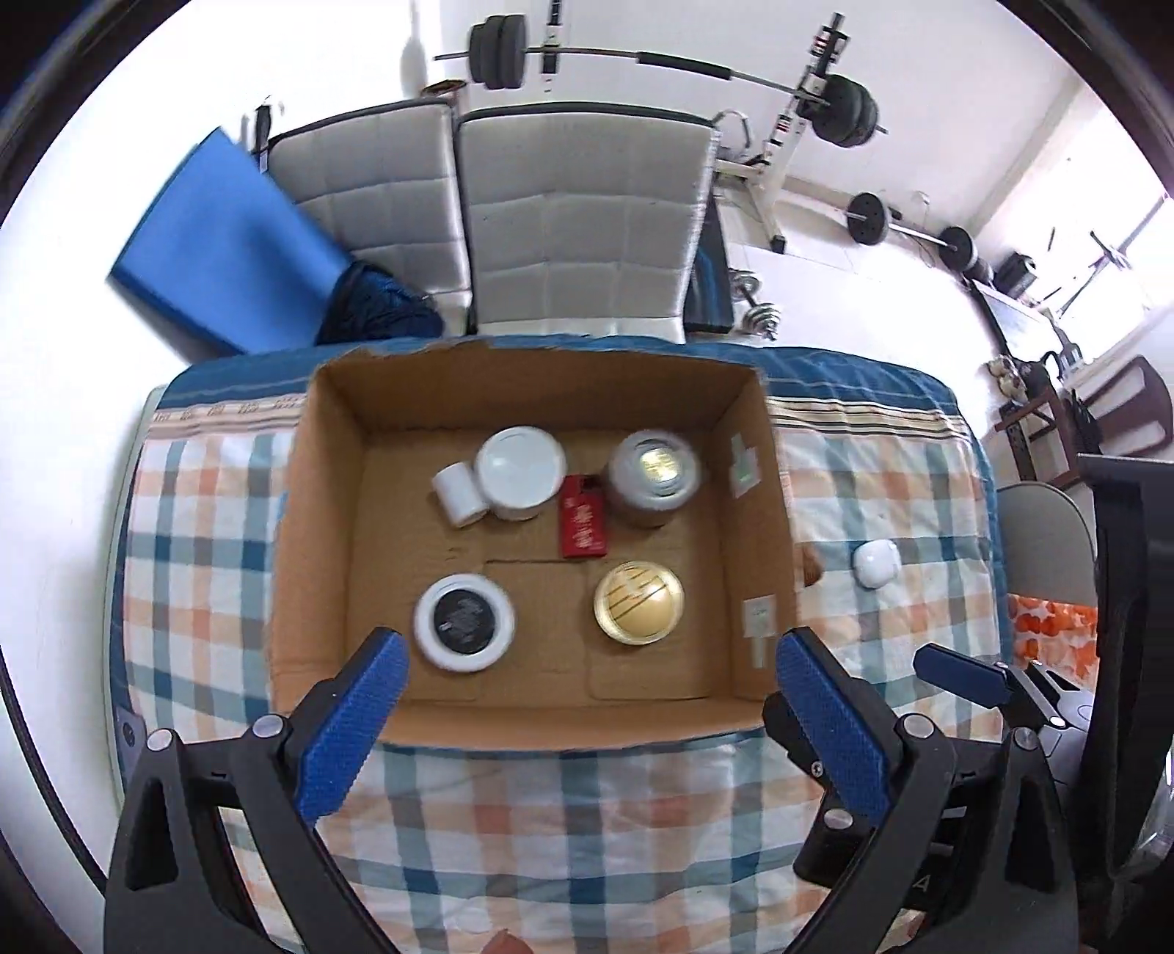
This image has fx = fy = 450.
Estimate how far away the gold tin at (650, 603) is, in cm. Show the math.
Actual span ≈ 6.7 cm
Edge pixels: (593, 603), (683, 603)
Apparent span = 683 - 593 = 90 px
Depth = focal length · actual span / apparent span = 450 · 6.7 / 90 = 33.5 cm
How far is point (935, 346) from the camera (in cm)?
150.3
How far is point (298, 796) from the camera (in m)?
0.053
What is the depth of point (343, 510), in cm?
32.8
